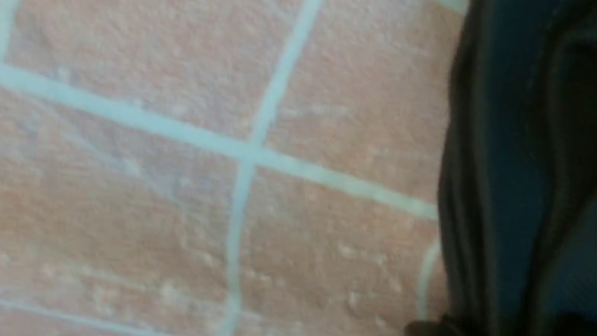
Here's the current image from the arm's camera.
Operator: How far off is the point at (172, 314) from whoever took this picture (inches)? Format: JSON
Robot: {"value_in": 5.5}
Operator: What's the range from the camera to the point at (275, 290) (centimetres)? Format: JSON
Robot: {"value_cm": 14.4}
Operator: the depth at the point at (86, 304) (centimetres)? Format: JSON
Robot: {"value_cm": 13.3}
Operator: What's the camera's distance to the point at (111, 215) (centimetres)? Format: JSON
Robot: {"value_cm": 12.7}
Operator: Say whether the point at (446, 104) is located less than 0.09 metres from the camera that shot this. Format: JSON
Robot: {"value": false}
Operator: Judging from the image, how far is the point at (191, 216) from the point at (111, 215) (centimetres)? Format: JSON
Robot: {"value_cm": 1.5}
